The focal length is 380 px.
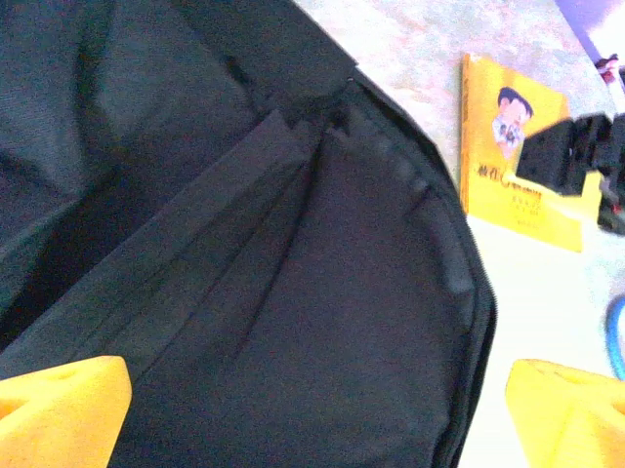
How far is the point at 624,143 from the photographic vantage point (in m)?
0.276

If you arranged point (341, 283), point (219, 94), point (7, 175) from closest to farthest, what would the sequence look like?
point (7, 175)
point (219, 94)
point (341, 283)

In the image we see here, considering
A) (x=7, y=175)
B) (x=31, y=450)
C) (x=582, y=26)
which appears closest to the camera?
(x=31, y=450)

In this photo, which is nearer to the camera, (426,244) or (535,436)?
(535,436)

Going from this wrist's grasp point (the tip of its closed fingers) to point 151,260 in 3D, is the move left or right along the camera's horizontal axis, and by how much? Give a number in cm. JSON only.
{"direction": "left", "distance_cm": 8.2}

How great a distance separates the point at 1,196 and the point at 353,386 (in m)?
0.201

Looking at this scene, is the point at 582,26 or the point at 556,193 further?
the point at 582,26

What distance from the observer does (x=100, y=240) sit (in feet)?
0.650

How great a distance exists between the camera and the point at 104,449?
0.085 m

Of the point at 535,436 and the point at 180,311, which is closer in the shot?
the point at 535,436

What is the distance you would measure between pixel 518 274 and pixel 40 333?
1.244 feet

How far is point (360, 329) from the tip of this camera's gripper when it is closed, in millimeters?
144

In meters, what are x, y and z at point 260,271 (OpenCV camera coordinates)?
(-0.032, 0.023, 0.233)

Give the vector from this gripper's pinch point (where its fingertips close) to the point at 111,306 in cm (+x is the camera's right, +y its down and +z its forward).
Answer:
(-9.8, 0.5, 8.9)

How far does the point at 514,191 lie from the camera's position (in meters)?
0.386

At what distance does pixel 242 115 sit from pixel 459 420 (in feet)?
0.716

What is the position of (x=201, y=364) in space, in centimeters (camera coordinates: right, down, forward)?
(-6.0, 7.1, 20.7)

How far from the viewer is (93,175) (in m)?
0.193

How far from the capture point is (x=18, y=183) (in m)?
0.177

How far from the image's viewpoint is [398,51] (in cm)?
41.3

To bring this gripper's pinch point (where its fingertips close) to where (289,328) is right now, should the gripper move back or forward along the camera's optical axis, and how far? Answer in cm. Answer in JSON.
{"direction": "forward", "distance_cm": 13.0}

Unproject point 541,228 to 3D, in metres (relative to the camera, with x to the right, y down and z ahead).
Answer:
(0.231, -0.005, 0.385)

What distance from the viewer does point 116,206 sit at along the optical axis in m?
0.203

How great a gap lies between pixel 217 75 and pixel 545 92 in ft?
1.353

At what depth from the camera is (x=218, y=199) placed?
208 millimetres

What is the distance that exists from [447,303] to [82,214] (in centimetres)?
22.8

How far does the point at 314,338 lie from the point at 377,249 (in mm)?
76
